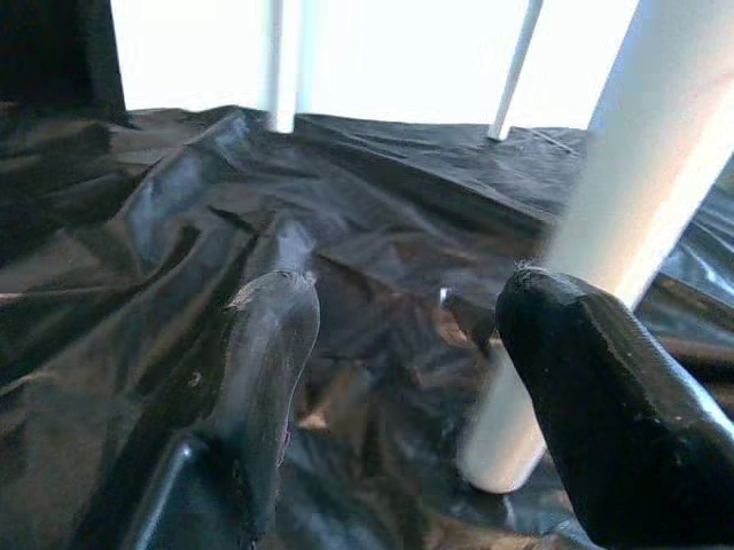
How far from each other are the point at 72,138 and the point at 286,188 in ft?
0.644

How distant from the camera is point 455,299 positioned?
0.317 meters

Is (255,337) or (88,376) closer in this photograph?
(255,337)

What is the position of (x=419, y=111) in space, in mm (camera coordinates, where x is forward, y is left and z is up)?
(667, -63, 237)

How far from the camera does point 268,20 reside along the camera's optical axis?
0.523 metres

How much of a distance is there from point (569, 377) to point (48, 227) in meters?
0.331

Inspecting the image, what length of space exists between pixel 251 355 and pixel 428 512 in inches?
5.98

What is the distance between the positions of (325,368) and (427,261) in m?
0.142

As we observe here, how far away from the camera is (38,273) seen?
0.260 metres

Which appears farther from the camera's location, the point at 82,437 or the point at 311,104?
the point at 311,104

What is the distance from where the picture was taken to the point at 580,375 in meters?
0.070

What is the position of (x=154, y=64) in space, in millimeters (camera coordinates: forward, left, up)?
(505, 242, 233)

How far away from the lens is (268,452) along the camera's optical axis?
7.0cm

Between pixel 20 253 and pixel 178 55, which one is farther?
pixel 178 55

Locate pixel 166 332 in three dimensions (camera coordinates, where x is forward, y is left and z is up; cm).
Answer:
(24.4, 11.0, -3.0)

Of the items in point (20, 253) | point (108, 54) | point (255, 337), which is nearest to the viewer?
point (255, 337)

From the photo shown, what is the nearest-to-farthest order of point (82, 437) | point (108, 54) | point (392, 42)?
point (82, 437) < point (108, 54) < point (392, 42)

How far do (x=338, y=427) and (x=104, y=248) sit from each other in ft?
0.633

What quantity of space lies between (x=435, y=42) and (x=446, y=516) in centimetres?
60.2

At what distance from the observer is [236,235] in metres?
0.339

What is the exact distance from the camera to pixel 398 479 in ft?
0.650

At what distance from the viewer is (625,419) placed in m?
0.062

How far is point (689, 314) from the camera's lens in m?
0.362
